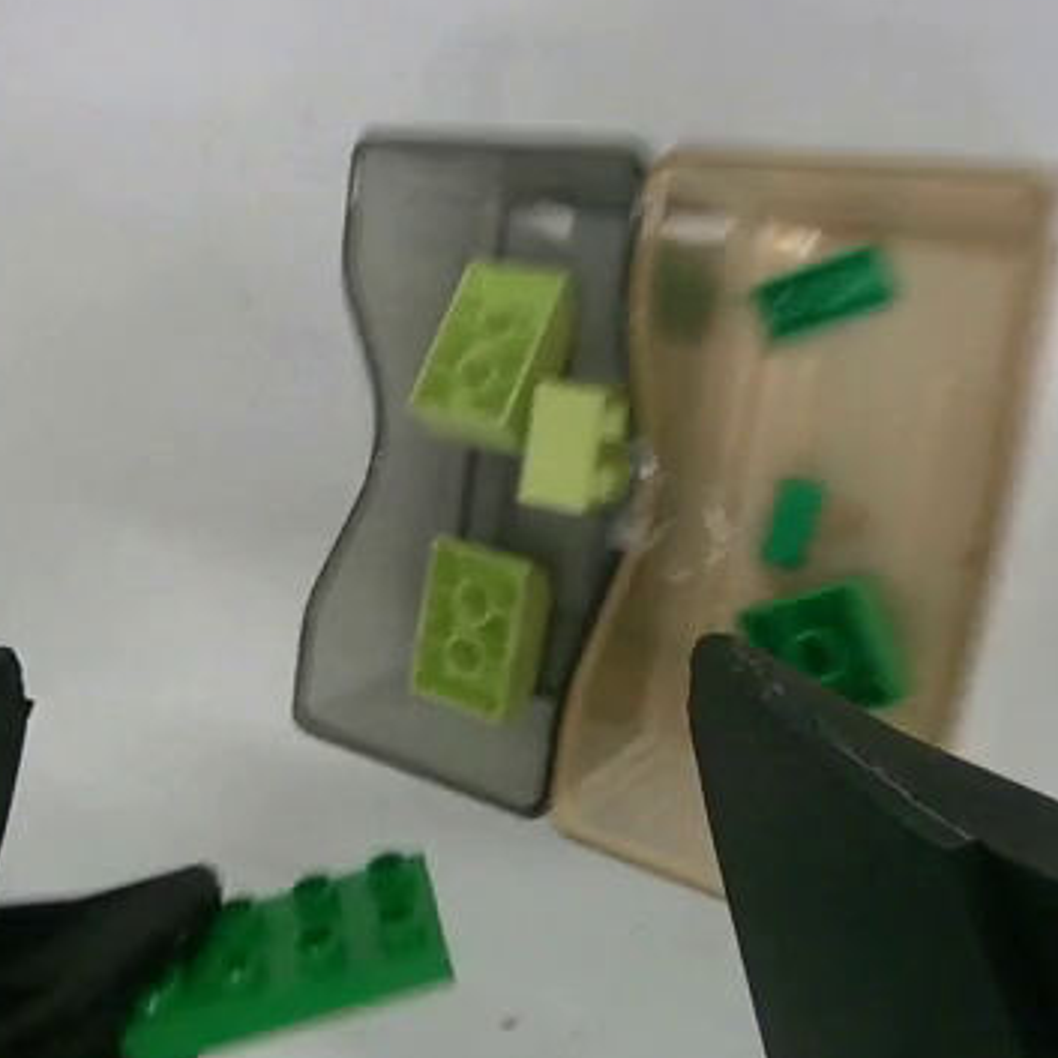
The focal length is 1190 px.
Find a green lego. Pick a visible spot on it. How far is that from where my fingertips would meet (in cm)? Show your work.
Where the fingertips would meet: pixel (353, 665), depth ≈ 14.9 cm
Green lego: pixel (352, 939), depth ≈ 22.8 cm
Ahead = object depth - fingertip depth = 22.8 - 14.9 = 7.9 cm
Right of the fingertips ≈ -0.3 cm
Down from the fingertips ≈ 6.3 cm
Total distance = √(ahead² + right² + down²) = √(7.9² + (-0.3)² + 6.3²) = 10.1 cm
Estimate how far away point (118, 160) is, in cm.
42.9
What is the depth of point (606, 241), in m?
0.327
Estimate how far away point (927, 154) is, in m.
0.281
